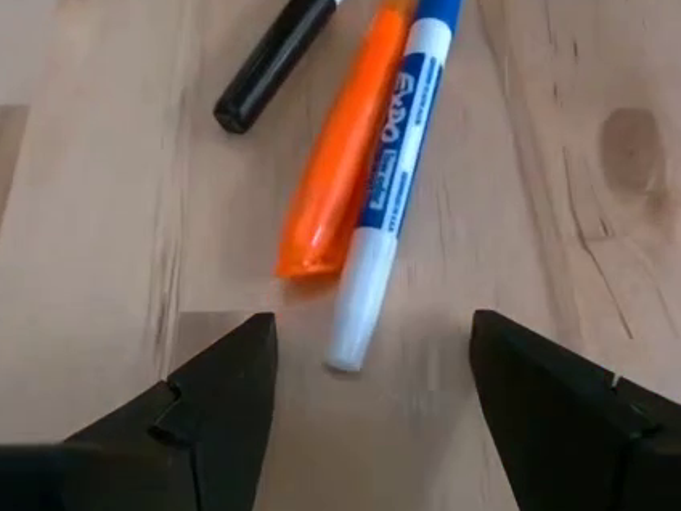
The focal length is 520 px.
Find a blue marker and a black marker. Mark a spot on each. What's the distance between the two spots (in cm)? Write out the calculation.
Blue marker: at (376, 235), depth ≈ 11.2 cm
Black marker: at (309, 10), depth ≈ 13.5 cm
Gap in the image plane ≈ 6.1 cm
Depth gap = 13.5 - 11.2 = 2.3 cm
Straight-line distance = sqrt(gap in the image plane^2 + depth gap^2) = sqrt(6.1^2 + 2.3^2) = 6.5 cm
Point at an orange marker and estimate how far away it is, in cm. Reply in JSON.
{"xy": [330, 195], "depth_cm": 11.6}
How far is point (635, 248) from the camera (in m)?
0.120
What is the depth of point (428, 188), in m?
0.126
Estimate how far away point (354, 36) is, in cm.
14.4
